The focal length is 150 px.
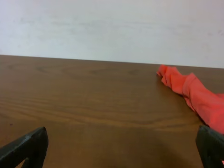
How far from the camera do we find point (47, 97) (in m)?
0.413

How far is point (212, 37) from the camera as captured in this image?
1.717ft

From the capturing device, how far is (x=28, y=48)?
642mm

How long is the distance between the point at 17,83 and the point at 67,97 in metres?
0.184

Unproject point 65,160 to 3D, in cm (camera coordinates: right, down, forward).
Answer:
(-7.8, 12.9, 25.9)

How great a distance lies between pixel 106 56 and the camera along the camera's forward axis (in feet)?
2.019

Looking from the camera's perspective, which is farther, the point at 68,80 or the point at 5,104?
the point at 68,80

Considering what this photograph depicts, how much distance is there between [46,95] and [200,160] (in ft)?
1.256

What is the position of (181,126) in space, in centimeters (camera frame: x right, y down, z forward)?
(15.1, 9.2, 32.1)

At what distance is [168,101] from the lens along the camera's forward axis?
398 millimetres

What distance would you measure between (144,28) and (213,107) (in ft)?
1.178

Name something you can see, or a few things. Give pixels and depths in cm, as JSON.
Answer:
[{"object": "white wall", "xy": [113, 28], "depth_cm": 55.8}]

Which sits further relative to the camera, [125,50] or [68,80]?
[125,50]

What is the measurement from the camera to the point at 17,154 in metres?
0.072

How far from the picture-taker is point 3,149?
0.068m

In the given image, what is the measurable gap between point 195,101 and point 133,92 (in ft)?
0.529

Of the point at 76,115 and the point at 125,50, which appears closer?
the point at 76,115

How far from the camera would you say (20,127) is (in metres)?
0.323
